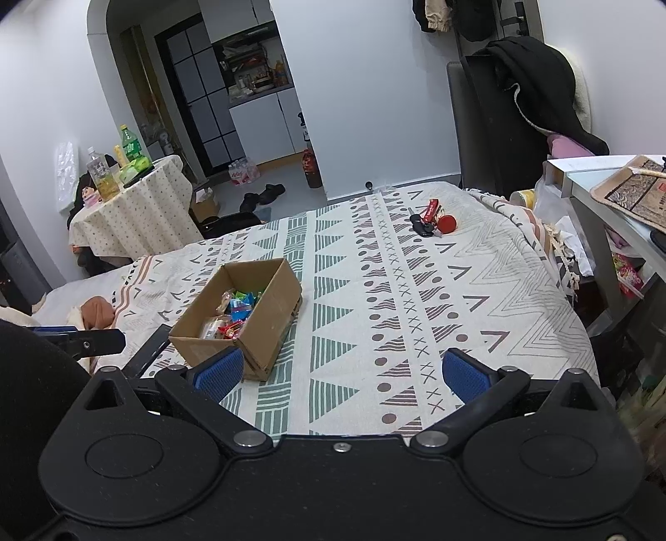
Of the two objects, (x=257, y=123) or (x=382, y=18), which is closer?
(x=382, y=18)

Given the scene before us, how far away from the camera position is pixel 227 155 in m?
3.312

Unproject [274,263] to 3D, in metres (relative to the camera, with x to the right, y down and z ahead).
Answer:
(-0.124, -0.019, 0.561)

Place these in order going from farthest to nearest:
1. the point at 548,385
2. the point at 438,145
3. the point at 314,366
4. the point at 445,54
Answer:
the point at 438,145 > the point at 445,54 > the point at 314,366 > the point at 548,385

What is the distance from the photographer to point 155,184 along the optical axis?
40.77 inches

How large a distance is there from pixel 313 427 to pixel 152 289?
68.2cm

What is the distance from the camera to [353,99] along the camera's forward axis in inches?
59.38

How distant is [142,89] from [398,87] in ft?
9.781

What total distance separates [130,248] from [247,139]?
2101 mm

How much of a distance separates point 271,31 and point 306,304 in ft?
9.945

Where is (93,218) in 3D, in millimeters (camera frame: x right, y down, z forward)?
(-967, -214, 906)

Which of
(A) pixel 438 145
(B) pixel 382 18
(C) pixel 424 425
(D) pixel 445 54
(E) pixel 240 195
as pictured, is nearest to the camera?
(C) pixel 424 425

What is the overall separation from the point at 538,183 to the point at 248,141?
2766mm

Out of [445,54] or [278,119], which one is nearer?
[445,54]

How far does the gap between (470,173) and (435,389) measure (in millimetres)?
661

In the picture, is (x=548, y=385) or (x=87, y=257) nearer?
(x=548, y=385)

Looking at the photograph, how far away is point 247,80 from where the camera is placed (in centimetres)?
262.3

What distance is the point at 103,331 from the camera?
0.573ft

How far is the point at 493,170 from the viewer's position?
75.1cm

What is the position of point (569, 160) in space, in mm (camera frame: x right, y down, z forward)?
(307, -153, 316)

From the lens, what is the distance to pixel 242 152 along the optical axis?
3273 mm

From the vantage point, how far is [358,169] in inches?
70.15

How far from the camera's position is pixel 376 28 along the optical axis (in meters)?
1.247
